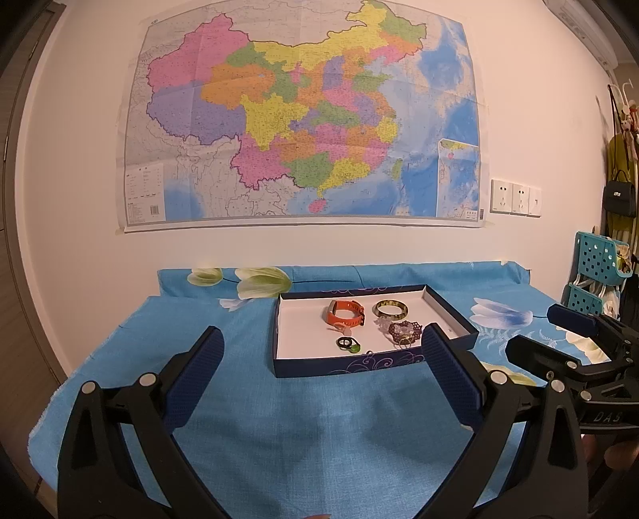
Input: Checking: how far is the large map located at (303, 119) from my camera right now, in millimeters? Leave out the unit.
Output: 450
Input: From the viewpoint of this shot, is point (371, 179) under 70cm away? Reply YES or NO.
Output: YES
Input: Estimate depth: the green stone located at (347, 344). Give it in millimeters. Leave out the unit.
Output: 339
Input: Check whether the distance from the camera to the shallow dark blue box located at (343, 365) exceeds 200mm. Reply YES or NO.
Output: YES
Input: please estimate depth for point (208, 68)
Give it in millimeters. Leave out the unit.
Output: 394
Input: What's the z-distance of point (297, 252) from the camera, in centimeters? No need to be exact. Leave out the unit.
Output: 53
